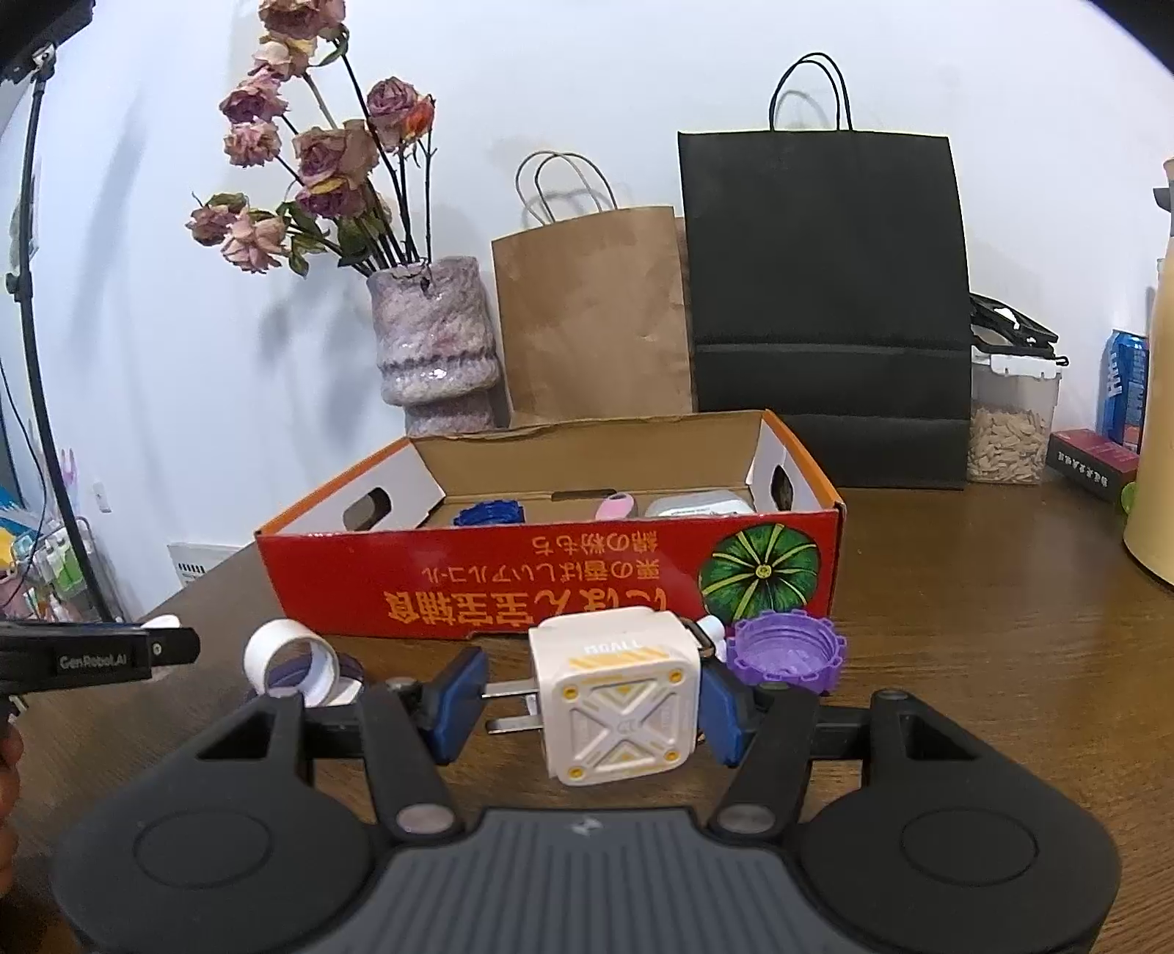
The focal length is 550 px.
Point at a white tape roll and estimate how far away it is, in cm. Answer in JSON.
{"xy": [279, 634], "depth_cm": 22.8}
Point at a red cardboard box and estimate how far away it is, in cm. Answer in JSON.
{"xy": [405, 571], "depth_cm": 28.1}
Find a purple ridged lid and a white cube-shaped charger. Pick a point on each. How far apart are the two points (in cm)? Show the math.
Purple ridged lid: pixel (792, 647), depth: about 22.8 cm
White cube-shaped charger: pixel (617, 674), depth: about 11.8 cm
Difference in the image plane: about 8.7 cm
Depth difference = 22.8 - 11.8 = 11.0 cm
Distance = sqrt(difference in the image plane^2 + depth difference^2) = sqrt(8.7^2 + 11.0^2) = 14.0 cm
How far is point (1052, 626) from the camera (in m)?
0.228
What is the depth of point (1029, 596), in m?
0.257
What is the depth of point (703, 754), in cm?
20.5
